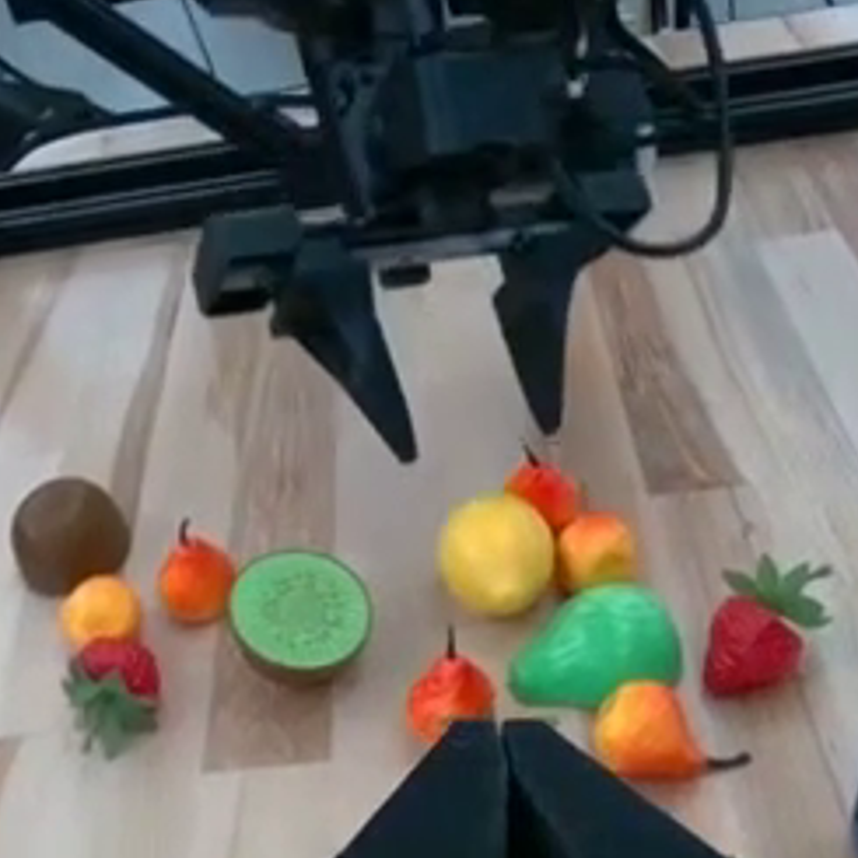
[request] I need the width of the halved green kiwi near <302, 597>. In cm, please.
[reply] approximately 5.0 cm
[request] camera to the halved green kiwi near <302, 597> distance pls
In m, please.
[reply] approximately 0.411 m
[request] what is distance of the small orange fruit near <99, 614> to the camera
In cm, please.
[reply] approximately 43.1 cm
